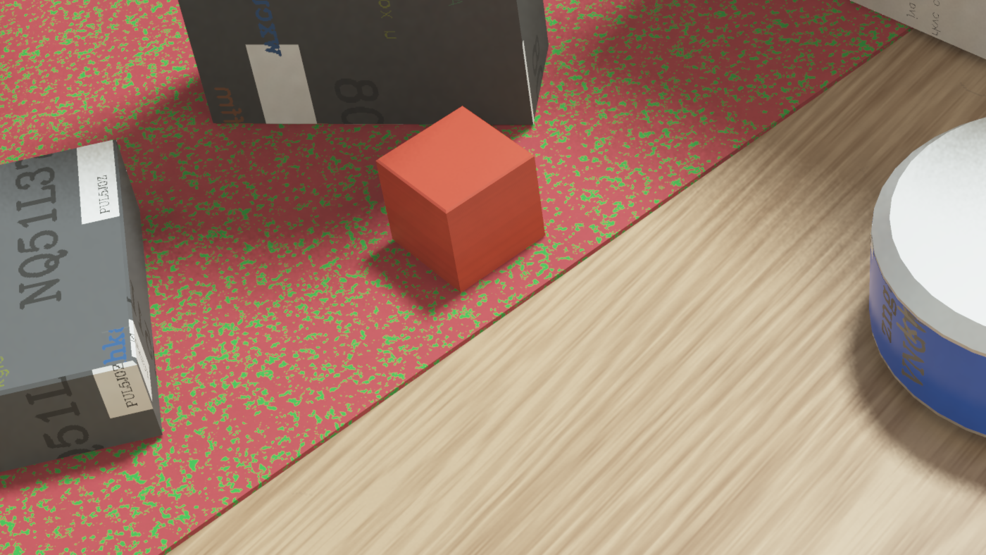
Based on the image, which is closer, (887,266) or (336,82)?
(887,266)

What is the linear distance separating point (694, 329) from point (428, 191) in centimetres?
7.3

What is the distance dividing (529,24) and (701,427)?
131mm

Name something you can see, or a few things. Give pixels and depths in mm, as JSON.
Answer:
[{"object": "block", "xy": [462, 198], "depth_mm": 474}]

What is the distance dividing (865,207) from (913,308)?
0.242 ft

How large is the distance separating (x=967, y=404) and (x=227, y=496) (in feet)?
0.559

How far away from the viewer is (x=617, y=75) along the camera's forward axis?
1.789 feet

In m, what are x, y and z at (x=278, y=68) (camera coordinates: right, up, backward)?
(-0.059, 0.057, -0.532)

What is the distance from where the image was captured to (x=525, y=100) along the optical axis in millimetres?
528

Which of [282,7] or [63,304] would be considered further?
[282,7]

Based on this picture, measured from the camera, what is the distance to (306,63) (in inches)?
20.84

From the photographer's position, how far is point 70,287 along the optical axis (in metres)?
0.471

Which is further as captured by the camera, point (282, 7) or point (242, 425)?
point (282, 7)

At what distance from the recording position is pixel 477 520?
442mm

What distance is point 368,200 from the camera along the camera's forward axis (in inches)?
20.50

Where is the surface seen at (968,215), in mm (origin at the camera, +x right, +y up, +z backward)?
(108, 14, -443)

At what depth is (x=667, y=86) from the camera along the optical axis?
539mm

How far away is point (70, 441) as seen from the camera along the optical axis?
46.4 cm
